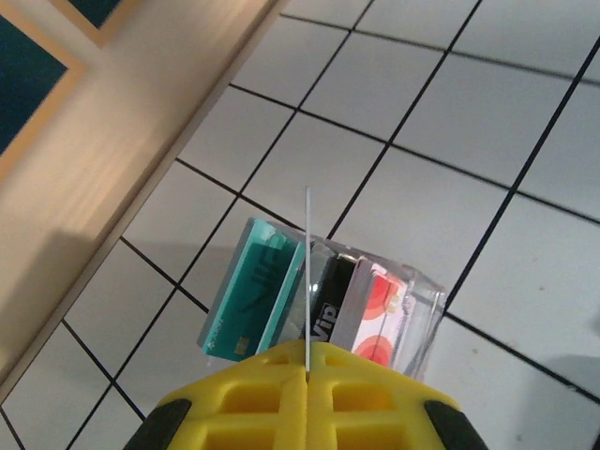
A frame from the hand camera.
The spot at pixel x=267, y=185 has a depth from the camera of 33.8 centimeters.
The scene depth at the spot at pixel x=547, y=100 is 27.3 centimeters.
From the lens, the spot at pixel x=430, y=36 is about 33.1 centimeters away.
Straight-line distance, the spot at pixel x=430, y=36 to the spot at pixel x=267, y=185: 19.9 centimeters.
